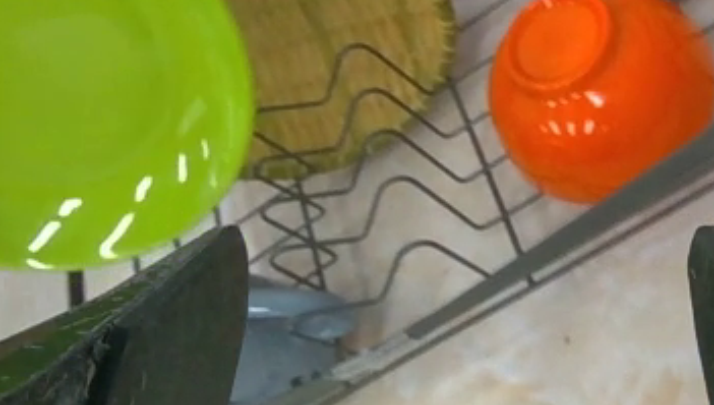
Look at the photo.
Depth reading at the spot at pixel (367, 222)?
A: 50.8cm
B: 5.9cm
C: 12.1cm
D: 24.7cm
A
How much distance separates the camera from the orange-red bowl at (599, 86)?
A: 36.1cm
B: 271.2cm
C: 70.7cm
D: 138.5cm
A
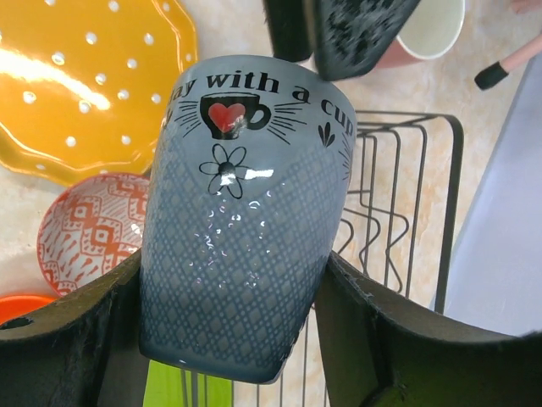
Depth reading at the grey printed ceramic mug at (244, 170)?
A: 5.6cm
B: 16.2cm
C: 9.5cm
D: 3.3cm
C
How much distance separates the camera from the spot at pixel (303, 158)?
A: 15.3cm
B: 10.0cm
C: 23.6cm
D: 36.3cm
B
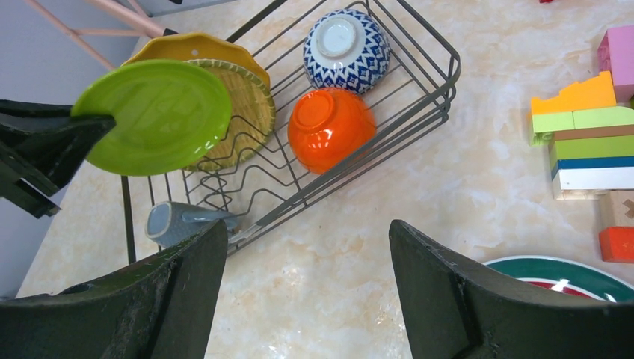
Depth reading at the grey mug at (182, 221)?
A: 36.5cm
B: 62.3cm
A
How much distance separates the camera from the spot at pixel (191, 26)?
A: 109.2cm
B: 44.7cm
C: 69.9cm
C
